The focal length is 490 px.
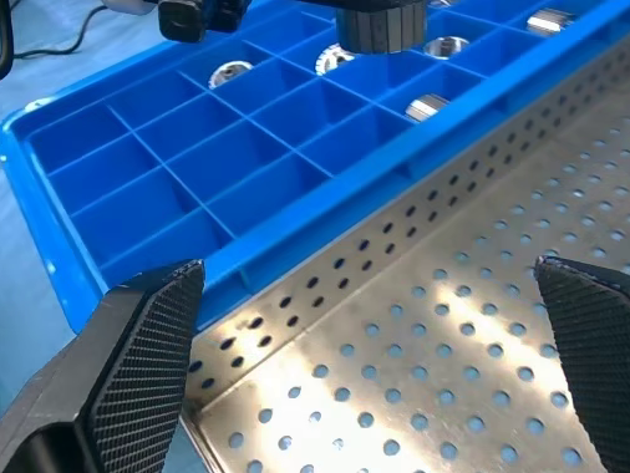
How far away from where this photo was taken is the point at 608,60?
0.292m

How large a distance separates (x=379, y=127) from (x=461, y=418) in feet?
0.555

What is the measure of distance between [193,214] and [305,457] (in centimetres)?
12.6

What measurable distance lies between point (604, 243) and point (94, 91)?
0.332 metres

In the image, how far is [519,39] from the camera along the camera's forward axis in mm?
321

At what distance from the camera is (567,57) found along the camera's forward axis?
27.5cm

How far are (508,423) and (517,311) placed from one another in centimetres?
5.3

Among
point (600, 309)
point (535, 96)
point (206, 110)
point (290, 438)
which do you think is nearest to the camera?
point (600, 309)

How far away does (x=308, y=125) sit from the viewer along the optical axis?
329 millimetres

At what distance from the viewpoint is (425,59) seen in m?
0.321

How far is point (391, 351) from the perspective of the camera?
225 millimetres

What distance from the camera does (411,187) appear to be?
0.771ft

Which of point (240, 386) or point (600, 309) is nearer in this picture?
point (600, 309)

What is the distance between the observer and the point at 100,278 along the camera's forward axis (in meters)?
0.204

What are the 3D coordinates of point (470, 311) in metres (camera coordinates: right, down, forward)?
(0.072, 0.035, 0.229)

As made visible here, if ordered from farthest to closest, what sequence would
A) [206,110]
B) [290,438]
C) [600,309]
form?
[206,110]
[290,438]
[600,309]

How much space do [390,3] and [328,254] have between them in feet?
0.346

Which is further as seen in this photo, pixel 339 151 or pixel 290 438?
pixel 339 151

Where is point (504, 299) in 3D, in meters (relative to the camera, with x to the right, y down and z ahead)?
(0.089, 0.029, 0.231)

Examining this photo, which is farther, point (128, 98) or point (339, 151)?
point (128, 98)

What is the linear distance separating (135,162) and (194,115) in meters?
0.053

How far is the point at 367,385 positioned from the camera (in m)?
0.214

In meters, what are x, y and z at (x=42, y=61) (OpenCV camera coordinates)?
(-0.299, -0.193, 0.529)
